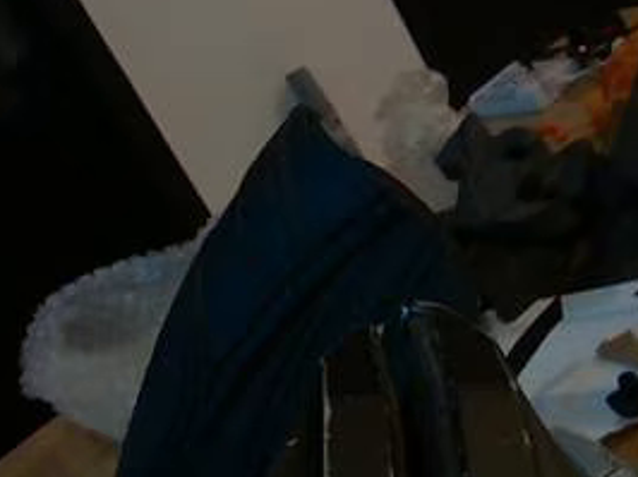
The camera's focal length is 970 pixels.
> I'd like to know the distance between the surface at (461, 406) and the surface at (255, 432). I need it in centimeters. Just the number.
4.4
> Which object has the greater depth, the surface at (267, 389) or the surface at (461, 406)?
surface at (267, 389)
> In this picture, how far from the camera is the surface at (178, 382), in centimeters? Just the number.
12.7
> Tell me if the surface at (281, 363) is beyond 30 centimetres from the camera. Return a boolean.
False
